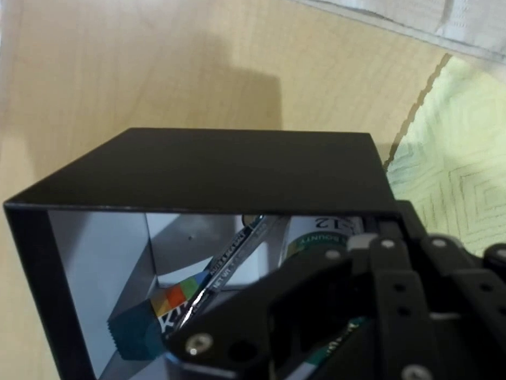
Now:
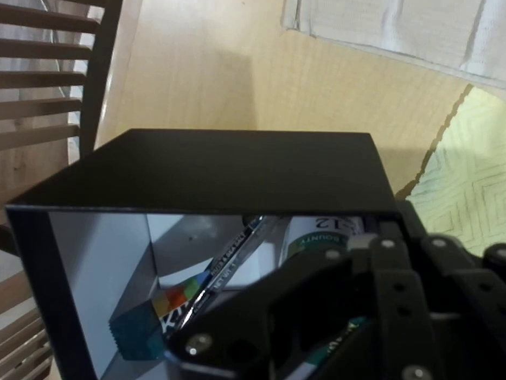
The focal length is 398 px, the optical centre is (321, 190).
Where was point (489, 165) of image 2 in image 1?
[469, 152]
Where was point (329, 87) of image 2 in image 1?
[278, 55]
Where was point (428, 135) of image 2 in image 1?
[398, 115]
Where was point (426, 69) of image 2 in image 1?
[395, 33]
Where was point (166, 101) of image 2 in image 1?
[73, 69]
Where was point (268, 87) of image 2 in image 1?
[202, 53]
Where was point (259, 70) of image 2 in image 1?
[190, 32]
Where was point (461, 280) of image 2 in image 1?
on the gripper
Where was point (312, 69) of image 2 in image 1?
[256, 31]
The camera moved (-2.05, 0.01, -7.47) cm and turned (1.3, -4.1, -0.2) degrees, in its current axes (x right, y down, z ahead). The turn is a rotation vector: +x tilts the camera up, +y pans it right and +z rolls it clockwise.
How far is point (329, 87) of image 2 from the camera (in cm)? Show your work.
Same point in image 1: (278, 55)
Lens distortion: small
With the camera's turn undone = (278, 55) rotated by (-1.3, 4.1, 0.2) degrees = (307, 66)
Disparity in x = 307 - 329 = -22 px
Pixels from centre = 307 - 321 = -14 px
Depth = (focal length * move right - pixels from centre * move ahead) / disparity = (398 * (-2.05) - (-14) * (-7.47)) / (-22) = (-815.9 - 104.58) / (-22) = -920.48 / (-22) = 41.8 cm
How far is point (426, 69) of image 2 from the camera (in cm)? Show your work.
Same point in image 1: (395, 33)
Lens distortion: small
With the camera's turn undone = (395, 33) rotated by (-1.3, 4.1, 0.2) degrees = (425, 41)
Disparity in y = 41 - 69 = -28 px
Pixels from centre = 41 - 190 = -149 px
Depth = (focal length * move down - pixels from centre * move ahead) / disparity = (398 * 0.01 - (-149) * (-7.47)) / (-28) = (3.98 - 1113.03) / (-28) = -1109.05 / (-28) = 39.6 cm
